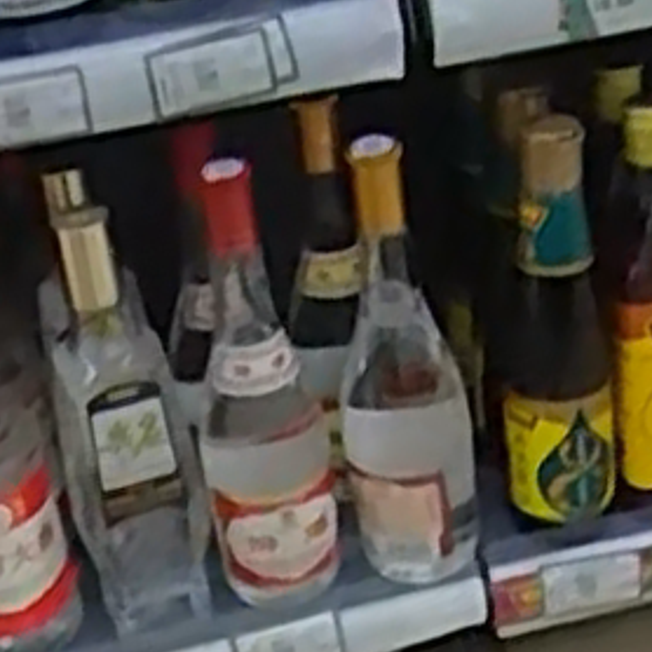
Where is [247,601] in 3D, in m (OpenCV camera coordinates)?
(-0.046, 0.162, 0.945)

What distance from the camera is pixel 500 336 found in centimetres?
104.2

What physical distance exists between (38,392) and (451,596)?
28.6 cm

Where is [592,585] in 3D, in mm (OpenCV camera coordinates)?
(159, 154, 959)

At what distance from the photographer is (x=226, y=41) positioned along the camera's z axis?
797 mm

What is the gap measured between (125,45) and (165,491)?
24.3 cm

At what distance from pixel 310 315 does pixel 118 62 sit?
237 millimetres

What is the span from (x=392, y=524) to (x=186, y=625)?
0.439ft

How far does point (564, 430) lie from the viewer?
91.4cm

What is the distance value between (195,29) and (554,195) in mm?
219

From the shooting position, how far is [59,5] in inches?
31.16

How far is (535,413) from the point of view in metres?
0.914

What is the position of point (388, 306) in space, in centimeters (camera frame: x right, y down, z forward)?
(3.5, -1.1, 89.0)

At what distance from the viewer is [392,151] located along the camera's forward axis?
821mm

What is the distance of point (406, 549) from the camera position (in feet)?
3.091

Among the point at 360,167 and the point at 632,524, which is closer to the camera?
the point at 360,167

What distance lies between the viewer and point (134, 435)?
2.803 feet

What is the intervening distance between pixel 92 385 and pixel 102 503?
0.075 metres

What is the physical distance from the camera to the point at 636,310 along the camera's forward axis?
901 millimetres
